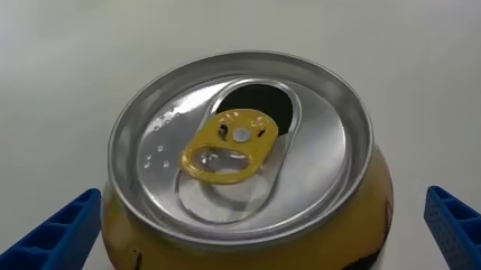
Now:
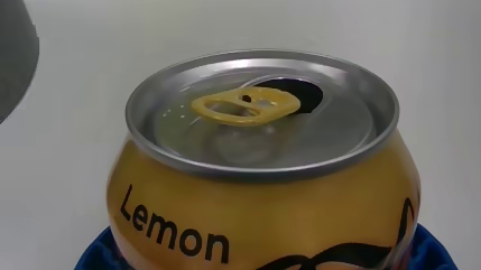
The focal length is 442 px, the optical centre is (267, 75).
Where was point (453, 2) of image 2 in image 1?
[444, 82]
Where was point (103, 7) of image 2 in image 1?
[61, 90]
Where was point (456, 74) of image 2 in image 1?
[445, 163]
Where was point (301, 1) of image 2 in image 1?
hidden
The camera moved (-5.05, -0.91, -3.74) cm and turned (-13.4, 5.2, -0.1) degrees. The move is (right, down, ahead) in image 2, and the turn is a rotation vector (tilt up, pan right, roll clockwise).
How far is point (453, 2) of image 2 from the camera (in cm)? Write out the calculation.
Same point in image 1: (444, 82)
Lens distortion: small
With the camera's turn undone = (444, 82) rotated by (13.4, -5.2, 0.1) degrees = (402, -21)
Shift in x = 402 - 453 = -51 px
Pixels from centre = 402 - 267 = 135 px
Depth = (focal length × move right - pixels from centre × move ahead) / shift = (442 × (-5.05) - 135 × (-3.74)) / (-51) = (-2232.1 - (-504.9)) / (-51) = -1727.2 / (-51) = 33.9 cm
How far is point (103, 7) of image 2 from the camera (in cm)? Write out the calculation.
Same point in image 1: (61, 90)
Lens distortion: small
With the camera's turn undone = (61, 90) rotated by (13.4, -5.2, 0.1) degrees = (5, -17)
Shift in x = 5 - 103 = -98 px
Pixels from centre = 5 - 267 = -262 px
Depth = (focal length × move right - pixels from centre × move ahead) / shift = (442 × (-5.05) - (-262) × (-3.74)) / (-98) = (-2232.1 - 979.88) / (-98) = -3211.98 / (-98) = 32.8 cm
